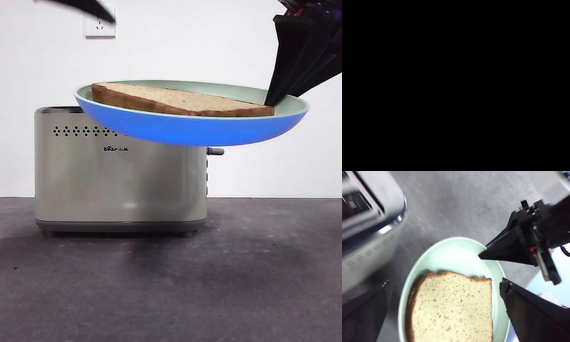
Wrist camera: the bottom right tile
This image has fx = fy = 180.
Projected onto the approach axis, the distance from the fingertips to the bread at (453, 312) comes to 8.2 centimetres.
